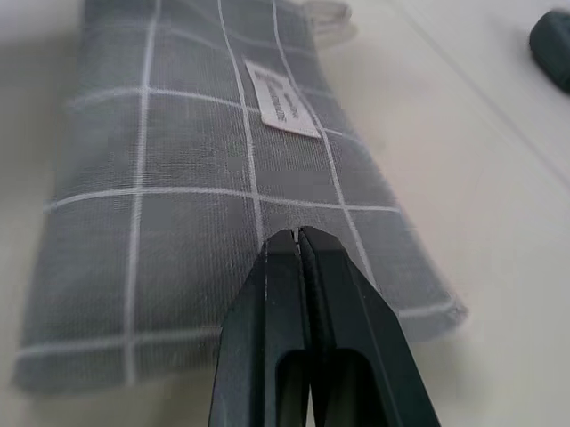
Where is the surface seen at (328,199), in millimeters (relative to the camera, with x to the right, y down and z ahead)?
(17, -5, 124)

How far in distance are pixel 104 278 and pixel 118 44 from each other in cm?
9.3

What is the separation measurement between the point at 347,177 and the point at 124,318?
0.093m

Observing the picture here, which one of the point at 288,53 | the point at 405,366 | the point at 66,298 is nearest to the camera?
the point at 405,366

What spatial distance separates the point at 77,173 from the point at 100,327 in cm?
4.8

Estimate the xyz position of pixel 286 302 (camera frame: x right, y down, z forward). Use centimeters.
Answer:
(0.1, 1.6, 6.4)

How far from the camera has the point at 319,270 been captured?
70mm

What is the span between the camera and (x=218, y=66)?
14.2 centimetres

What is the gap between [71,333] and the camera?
77mm

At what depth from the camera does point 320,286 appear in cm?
6.7

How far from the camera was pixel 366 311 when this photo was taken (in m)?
0.064

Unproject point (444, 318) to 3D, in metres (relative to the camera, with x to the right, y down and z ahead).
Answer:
(0.055, 0.035, 0.116)

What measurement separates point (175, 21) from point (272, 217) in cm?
9.9

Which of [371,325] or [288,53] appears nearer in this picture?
[371,325]

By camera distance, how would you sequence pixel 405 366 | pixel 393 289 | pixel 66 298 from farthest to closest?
pixel 393 289, pixel 66 298, pixel 405 366

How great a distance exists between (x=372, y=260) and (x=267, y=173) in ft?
0.148

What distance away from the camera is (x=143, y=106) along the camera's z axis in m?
0.113

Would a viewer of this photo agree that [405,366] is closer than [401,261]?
Yes

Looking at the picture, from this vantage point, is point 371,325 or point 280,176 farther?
point 280,176

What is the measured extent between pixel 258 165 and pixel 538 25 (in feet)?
1.270

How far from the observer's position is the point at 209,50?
14.7 cm

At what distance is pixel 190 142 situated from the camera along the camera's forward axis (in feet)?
0.362

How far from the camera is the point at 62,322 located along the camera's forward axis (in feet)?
0.255
